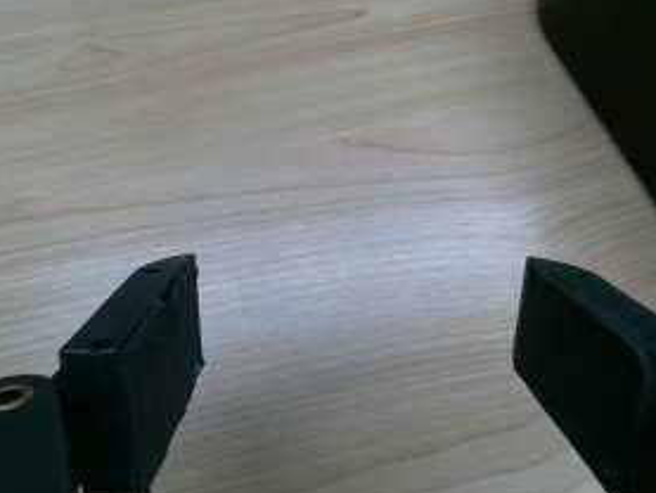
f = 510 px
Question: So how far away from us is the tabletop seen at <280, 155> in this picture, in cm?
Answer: That's 16.9 cm.

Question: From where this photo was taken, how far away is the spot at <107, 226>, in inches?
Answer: 6.0 in, roughly.

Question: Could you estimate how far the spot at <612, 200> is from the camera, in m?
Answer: About 0.173 m from the camera.

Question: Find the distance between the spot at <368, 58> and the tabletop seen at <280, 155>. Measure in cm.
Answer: Looks like 5.4 cm.

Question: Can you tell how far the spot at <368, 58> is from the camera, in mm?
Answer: 191 mm or so.

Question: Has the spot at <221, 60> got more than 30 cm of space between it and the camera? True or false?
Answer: False

